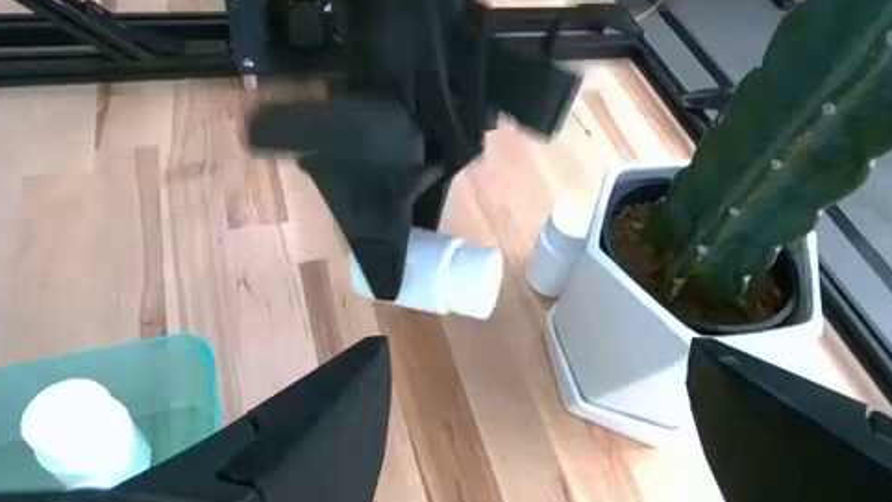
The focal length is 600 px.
Quick one: lateral offset from the jaws to the cactus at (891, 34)? Answer: 12.9 centimeters right
Say the depth of the cactus. Answer: approx. 20.8 centimeters
As the gripper's camera sees it, which way, up or down, to aim at the cactus? Answer: up
